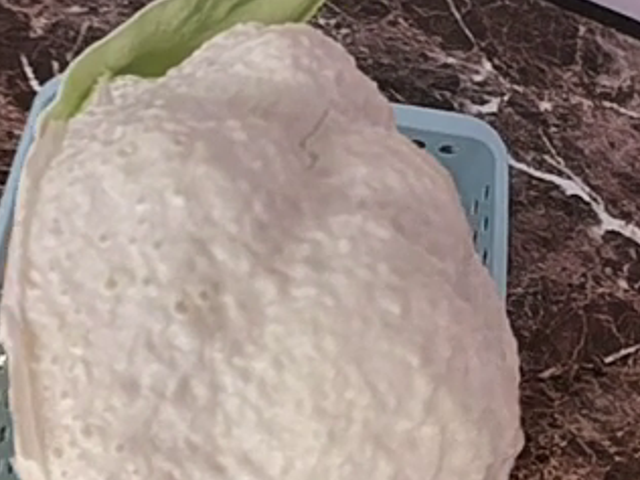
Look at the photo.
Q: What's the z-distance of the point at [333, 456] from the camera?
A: About 7 centimetres.
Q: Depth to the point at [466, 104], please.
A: The depth is 40 centimetres.
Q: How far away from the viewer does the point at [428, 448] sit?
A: 7 centimetres.
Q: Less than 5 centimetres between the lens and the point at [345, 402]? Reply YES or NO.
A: NO
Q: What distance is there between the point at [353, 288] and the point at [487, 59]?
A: About 37 centimetres.
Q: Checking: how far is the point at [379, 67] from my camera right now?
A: Maybe 40 centimetres.
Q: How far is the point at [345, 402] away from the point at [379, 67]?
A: Just about 36 centimetres.
